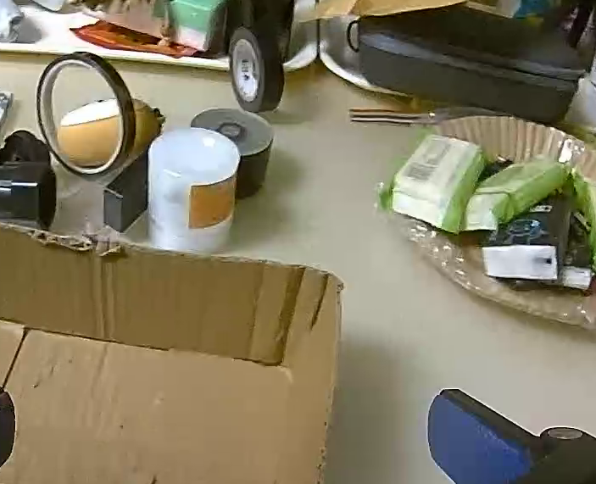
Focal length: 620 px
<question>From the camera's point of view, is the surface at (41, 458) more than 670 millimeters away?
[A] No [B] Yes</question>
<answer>A</answer>
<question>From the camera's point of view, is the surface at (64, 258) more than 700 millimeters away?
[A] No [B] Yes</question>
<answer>A</answer>
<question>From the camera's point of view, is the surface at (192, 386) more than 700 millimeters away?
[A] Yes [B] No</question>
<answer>B</answer>
